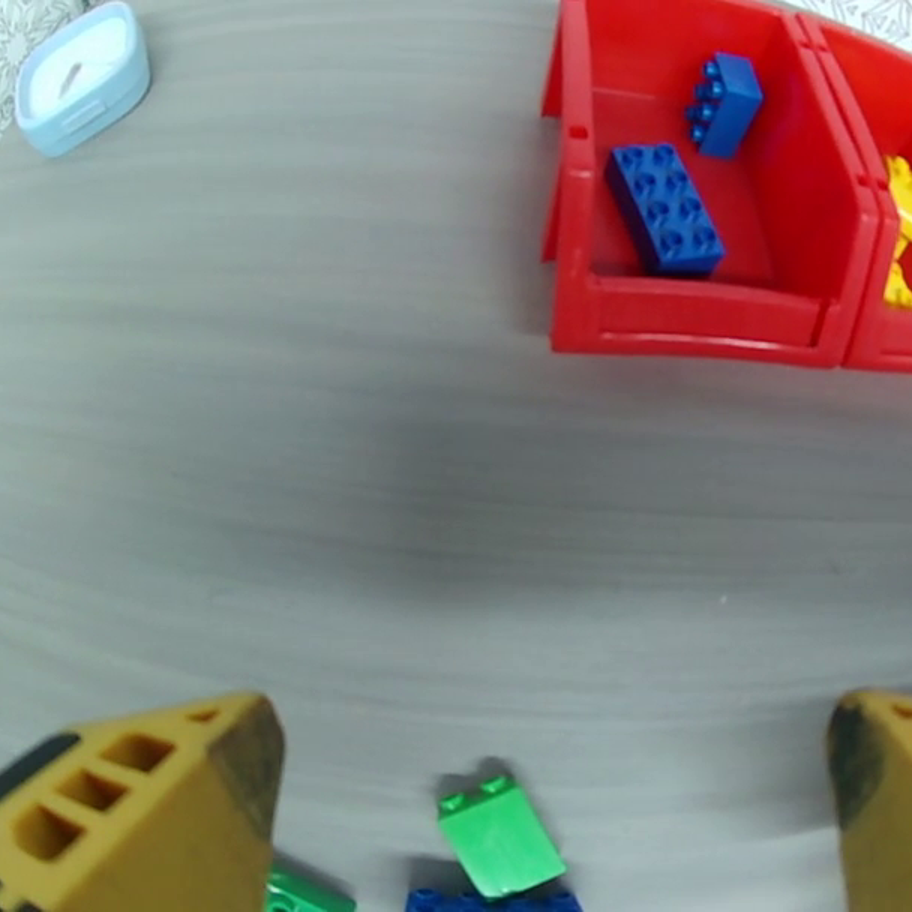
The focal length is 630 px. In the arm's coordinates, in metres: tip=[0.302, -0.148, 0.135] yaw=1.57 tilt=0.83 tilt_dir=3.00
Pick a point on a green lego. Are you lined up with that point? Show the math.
Green lego: pixel (500, 833)
Going straight down, the gripper lands at: (490, 694)
Offset right in the picture: about 0.002 m
Offset up in the picture: about -0.050 m
Picture right, in the arm's axes = (cos(yaw), sin(yaw)) = (cos(1.57), sin(1.57)) = (0.001, 1.000)
Picture up, in the arm's axes = (-sin(yaw), cos(yaw)) = (-1.000, 0.001)
Move = offset right * picture right + offset up * picture up = 0.002 * (0.001, 1.000) + (-0.050) * (-1.000, 0.001) = (0.050, 0.002) m
New position = tip + move = (0.302, -0.148) + (0.050, 0.002) = (0.352, -0.146) m
Distance to move = sqrt(0.050^2 + 0.002^2) = 0.050 m
Lined up (within 0.02 m)? 0.050 >= 0.02, so no
